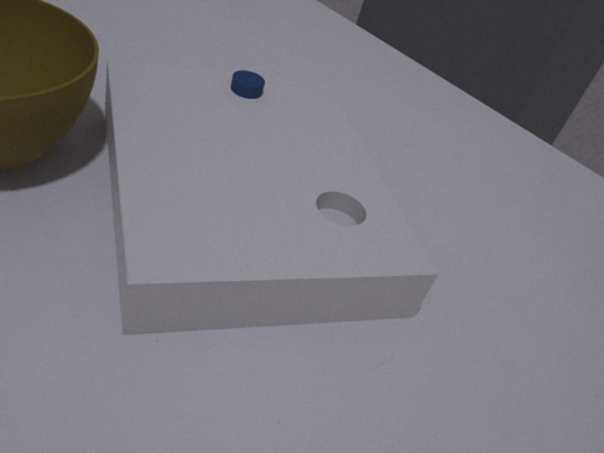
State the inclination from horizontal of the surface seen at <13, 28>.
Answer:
about 76°
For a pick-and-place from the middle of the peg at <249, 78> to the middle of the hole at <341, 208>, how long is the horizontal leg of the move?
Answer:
about 97 millimeters
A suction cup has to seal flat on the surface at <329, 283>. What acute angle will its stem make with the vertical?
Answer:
about 90°
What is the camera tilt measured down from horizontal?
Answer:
about 39°
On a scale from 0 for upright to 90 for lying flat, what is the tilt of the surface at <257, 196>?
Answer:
about 90°
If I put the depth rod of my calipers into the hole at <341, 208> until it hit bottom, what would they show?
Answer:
about 10 millimeters
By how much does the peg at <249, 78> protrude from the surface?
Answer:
about 7 millimeters
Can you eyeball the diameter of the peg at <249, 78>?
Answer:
about 17 millimeters
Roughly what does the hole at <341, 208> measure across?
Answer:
about 23 millimeters
